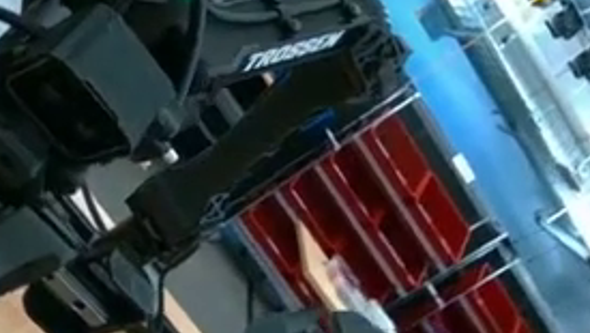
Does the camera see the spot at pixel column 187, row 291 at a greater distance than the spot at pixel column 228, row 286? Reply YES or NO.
NO.

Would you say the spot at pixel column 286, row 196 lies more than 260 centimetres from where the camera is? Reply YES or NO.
YES.

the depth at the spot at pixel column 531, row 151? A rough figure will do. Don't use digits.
Four hundred sixty-five centimetres.

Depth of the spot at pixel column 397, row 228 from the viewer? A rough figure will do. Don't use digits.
Four hundred forty-one centimetres.

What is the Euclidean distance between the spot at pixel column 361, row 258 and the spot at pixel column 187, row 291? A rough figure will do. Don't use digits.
One hundred thirty-four centimetres.

